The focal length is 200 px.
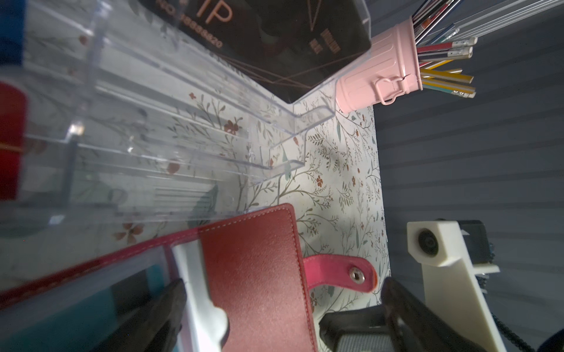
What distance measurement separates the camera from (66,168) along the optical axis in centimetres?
8.0

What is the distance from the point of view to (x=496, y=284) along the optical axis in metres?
0.42

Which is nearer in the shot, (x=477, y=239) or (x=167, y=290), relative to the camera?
(x=167, y=290)

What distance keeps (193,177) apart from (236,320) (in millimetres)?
79

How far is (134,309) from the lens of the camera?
8.4cm

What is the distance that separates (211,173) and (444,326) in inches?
5.11

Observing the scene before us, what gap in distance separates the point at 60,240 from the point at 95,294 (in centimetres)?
2.4

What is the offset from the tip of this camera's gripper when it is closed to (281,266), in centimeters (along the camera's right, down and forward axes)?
(0.0, 0.2, 3.0)

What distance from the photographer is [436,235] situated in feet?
0.50

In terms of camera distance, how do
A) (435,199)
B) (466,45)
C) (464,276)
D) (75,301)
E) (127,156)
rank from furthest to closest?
(435,199) → (466,45) → (464,276) → (127,156) → (75,301)

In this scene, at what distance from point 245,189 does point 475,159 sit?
563mm

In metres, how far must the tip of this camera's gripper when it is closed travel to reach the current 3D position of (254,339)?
0.04

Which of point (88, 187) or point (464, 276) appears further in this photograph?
point (464, 276)

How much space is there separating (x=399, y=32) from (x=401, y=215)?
1.388 feet

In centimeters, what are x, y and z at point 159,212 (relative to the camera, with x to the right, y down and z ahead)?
(-6.5, 1.8, 10.5)

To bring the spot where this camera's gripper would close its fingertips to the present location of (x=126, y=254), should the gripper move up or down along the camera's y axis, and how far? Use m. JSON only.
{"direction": "up", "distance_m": 0.018}

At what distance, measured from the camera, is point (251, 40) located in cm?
8.3

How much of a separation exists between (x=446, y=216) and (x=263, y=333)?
547mm

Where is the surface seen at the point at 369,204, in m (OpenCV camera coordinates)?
(0.182, 0.056, 0.413)

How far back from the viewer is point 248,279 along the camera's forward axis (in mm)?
113

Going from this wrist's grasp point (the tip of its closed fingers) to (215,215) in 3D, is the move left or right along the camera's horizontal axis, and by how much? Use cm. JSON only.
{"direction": "left", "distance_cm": 4.3}

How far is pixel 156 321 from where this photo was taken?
0.07 m

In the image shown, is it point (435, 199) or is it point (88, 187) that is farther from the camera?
point (435, 199)

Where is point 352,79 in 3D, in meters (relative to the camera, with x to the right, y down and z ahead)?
(0.106, -0.137, 0.299)

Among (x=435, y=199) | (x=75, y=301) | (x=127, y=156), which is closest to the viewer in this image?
(x=75, y=301)

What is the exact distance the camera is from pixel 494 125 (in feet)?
1.45

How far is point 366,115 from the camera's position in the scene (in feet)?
1.55
